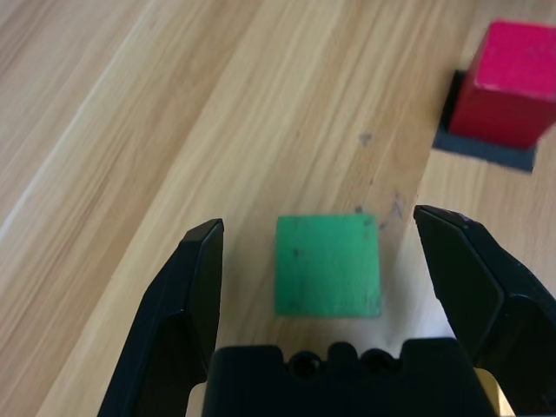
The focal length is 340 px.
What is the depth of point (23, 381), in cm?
17.9
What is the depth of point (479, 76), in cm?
15.1
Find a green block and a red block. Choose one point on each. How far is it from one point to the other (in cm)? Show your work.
Green block: at (327, 254), depth: about 13.5 cm
Red block: at (506, 99), depth: about 15.1 cm
Gap in the image plane: about 10.5 cm
Depth gap = 15.1 - 13.5 = 1.6 cm
Distance = sqrt(gap in the image plane^2 + depth gap^2) = sqrt(10.5^2 + 1.6^2) = 10.6 cm
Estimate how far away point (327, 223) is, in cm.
13.9
